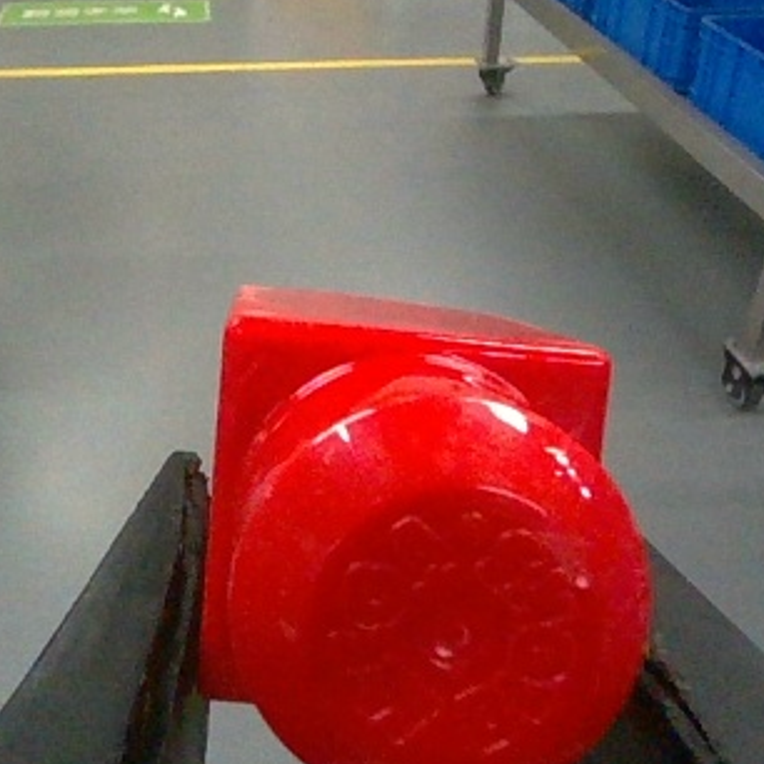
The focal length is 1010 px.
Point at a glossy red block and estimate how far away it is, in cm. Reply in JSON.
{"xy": [425, 605], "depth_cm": 6.2}
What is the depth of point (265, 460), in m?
0.073
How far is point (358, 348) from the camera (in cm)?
7.6
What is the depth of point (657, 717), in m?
0.071
